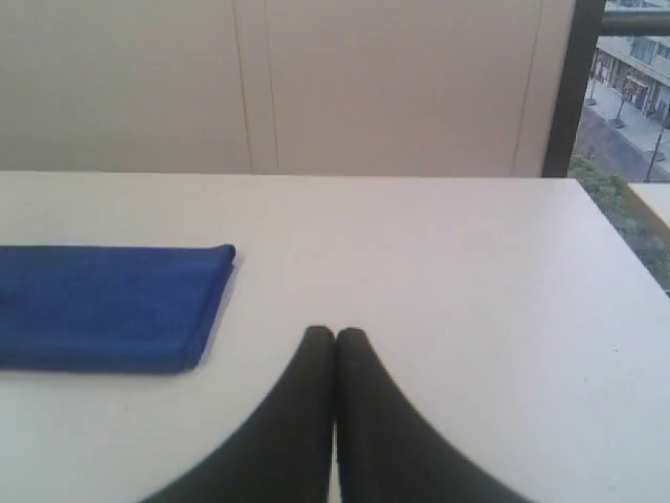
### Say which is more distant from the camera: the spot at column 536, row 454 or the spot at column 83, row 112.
The spot at column 83, row 112.

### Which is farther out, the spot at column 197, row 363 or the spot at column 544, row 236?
The spot at column 544, row 236.

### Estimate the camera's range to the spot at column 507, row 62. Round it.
Roughly 0.89 m.

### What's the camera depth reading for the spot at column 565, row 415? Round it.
Roughly 0.37 m.

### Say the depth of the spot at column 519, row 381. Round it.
Roughly 0.40 m.

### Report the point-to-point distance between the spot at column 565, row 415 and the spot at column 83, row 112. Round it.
Roughly 0.94 m.

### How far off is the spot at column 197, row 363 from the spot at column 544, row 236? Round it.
Roughly 0.40 m.

